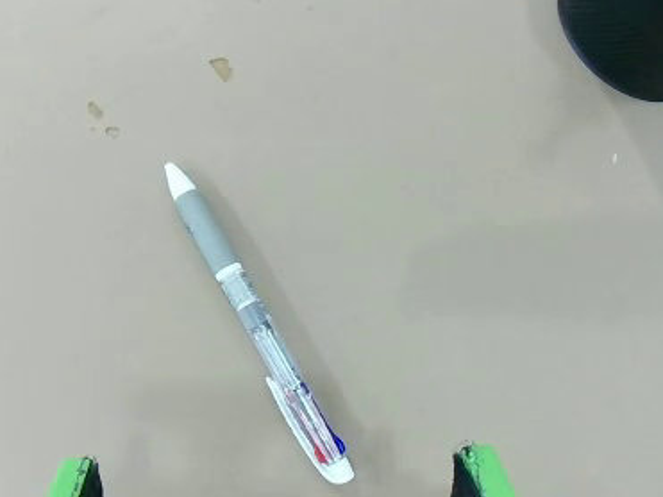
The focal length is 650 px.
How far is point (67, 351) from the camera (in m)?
0.260
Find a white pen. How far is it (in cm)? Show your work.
Position in the image: (254, 322)
Edge pixels: (164, 169), (344, 484)
Size in the image = √((344 − 164)² + (484 − 169)²) = 363 px
Real size ≈ 14.1 cm
Depth = focal length × real size ÷ size in the image = 650 × 14.1 ÷ 363 = 25.2 cm
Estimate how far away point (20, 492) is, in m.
0.256
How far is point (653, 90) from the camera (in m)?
0.229
